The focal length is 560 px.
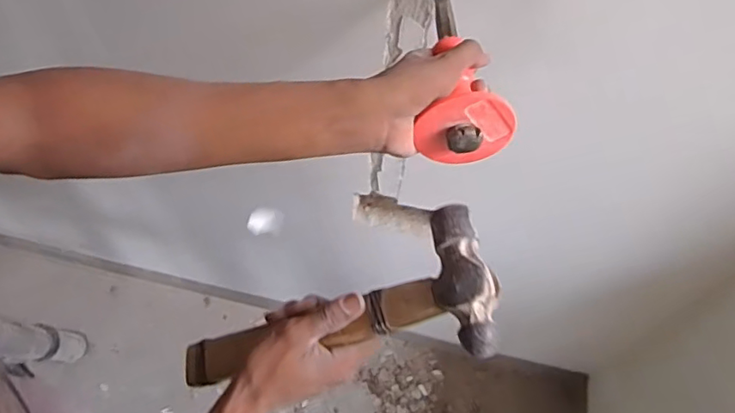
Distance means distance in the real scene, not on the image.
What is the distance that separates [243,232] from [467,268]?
0.794 metres

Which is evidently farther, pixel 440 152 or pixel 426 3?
pixel 426 3

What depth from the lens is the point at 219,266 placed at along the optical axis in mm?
1212

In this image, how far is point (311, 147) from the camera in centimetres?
41.0

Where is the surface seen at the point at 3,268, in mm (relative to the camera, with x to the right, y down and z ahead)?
(-1010, 170, 1544)

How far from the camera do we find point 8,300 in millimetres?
1510

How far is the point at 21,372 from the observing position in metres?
0.637

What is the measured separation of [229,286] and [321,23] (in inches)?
30.94

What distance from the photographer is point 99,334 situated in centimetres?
150.9

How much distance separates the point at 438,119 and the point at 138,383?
1.309 meters

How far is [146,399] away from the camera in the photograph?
1.402 meters

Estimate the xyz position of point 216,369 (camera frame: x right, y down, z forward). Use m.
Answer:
(-0.138, 0.148, 0.518)

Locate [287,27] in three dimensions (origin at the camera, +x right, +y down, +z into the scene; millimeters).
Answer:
(-87, -197, 598)

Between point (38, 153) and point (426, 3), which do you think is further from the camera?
point (426, 3)

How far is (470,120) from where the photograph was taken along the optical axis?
41.4 cm

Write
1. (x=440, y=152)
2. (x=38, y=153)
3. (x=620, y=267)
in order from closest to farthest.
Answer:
(x=38, y=153) < (x=440, y=152) < (x=620, y=267)

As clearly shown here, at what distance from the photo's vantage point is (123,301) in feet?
5.129

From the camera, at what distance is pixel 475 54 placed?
1.437ft

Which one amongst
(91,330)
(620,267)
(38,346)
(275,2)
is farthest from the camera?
(91,330)

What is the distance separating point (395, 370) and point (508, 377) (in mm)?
287

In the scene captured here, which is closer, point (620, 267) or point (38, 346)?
point (620, 267)

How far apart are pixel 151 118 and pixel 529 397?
1.307 m

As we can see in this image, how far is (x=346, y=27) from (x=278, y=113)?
0.797ft
